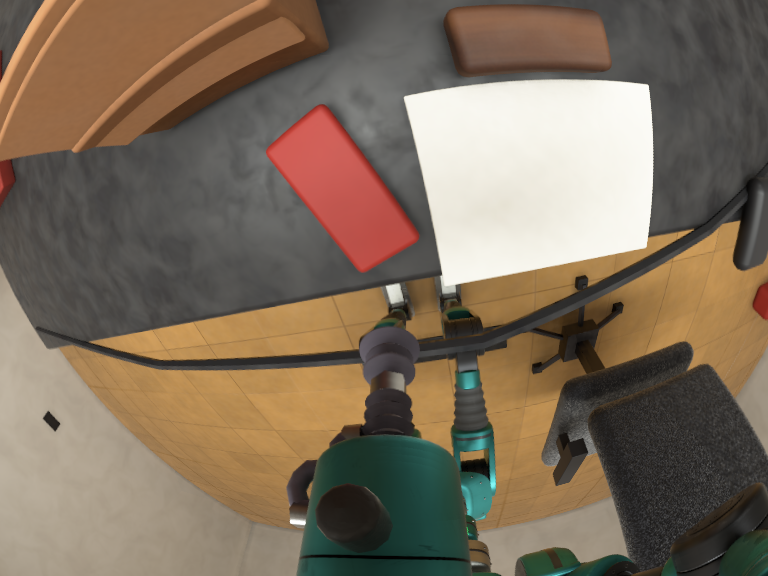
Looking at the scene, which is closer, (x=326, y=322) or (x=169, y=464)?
(x=326, y=322)

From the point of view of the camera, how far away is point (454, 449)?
24.58 inches

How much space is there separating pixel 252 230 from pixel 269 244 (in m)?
0.020

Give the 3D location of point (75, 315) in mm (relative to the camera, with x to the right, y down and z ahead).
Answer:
(-567, 51, 340)

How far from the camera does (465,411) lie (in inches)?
25.20

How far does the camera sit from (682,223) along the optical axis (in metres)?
0.201

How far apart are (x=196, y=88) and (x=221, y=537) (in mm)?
5659

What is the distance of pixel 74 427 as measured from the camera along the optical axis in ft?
5.624

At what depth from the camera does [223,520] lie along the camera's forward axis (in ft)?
10.934

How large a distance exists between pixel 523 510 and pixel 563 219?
4066 millimetres

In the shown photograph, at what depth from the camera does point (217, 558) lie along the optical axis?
9.192ft

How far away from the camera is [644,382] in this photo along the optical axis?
63.3 cm

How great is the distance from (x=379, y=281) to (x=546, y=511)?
4.551 m

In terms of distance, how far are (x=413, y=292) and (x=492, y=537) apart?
4326 mm

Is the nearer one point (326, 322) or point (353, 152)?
point (353, 152)

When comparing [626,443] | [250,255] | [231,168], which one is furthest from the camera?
[626,443]

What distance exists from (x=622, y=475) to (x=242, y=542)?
230.32 inches

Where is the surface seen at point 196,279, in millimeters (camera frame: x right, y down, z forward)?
(-199, -9, 276)

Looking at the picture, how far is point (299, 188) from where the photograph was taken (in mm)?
212

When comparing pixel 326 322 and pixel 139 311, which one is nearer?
pixel 139 311

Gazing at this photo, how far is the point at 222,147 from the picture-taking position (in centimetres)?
20.5

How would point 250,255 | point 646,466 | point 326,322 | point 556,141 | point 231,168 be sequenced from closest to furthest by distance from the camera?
point 556,141 → point 231,168 → point 250,255 → point 646,466 → point 326,322

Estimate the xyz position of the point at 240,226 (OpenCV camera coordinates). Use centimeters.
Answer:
(-12.8, -5.5, 24.3)
